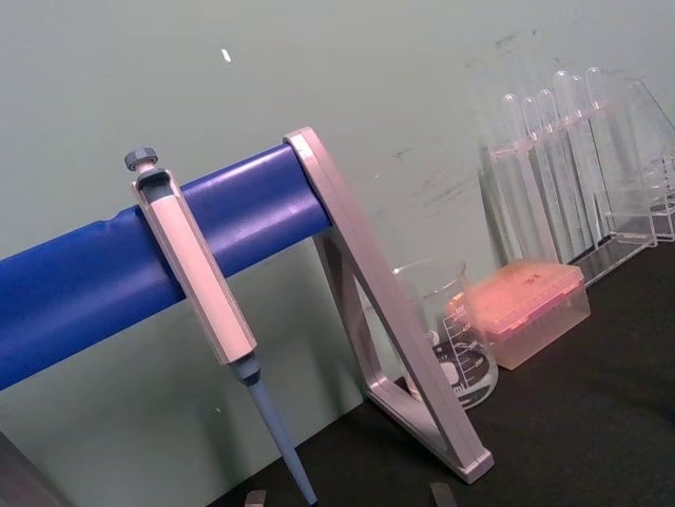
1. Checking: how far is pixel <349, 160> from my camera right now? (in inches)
It's about 18.8 inches away.
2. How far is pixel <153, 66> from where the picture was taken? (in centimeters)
Roughly 39.2 centimeters from the viewpoint.
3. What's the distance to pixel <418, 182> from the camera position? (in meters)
0.520 meters, roughly.
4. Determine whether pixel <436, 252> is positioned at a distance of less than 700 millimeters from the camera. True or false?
True
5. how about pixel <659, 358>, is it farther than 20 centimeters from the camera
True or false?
True
